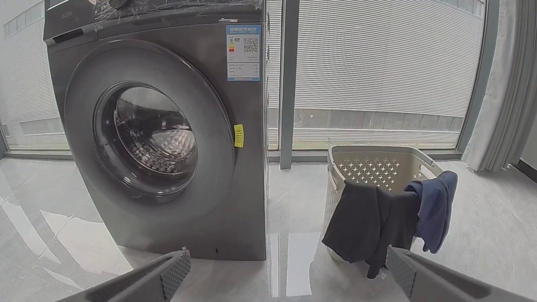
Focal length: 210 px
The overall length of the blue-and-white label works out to 11.0cm.
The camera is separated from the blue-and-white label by 38.4cm.
